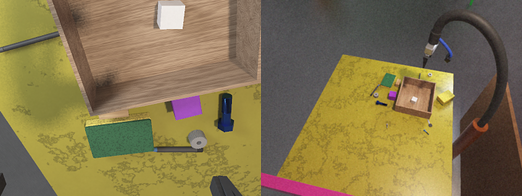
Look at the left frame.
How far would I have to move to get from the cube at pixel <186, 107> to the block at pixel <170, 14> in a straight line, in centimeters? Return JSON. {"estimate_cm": 14.4}
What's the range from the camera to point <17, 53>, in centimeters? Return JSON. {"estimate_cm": 36.8}
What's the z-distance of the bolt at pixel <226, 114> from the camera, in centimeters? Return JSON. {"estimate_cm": 42.6}
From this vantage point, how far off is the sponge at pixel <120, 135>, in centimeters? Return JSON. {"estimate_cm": 43.6}
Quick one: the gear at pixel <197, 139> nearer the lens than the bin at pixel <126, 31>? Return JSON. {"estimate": false}
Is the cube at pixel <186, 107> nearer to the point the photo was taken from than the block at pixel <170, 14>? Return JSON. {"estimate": false}
